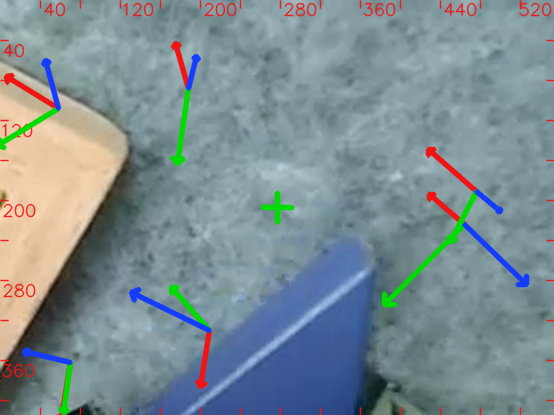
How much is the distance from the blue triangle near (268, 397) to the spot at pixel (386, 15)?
4.9 centimetres

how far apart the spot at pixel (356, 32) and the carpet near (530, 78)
2.1 centimetres

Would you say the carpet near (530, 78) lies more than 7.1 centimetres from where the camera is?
yes

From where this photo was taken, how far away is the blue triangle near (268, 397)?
11.1 centimetres

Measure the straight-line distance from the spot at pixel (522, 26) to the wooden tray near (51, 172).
5.4 centimetres

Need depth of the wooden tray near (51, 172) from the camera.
9.2 centimetres

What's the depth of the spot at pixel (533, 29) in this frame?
10.1 centimetres

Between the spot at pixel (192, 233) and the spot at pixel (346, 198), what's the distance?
2.0 centimetres

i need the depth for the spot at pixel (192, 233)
10.7 centimetres

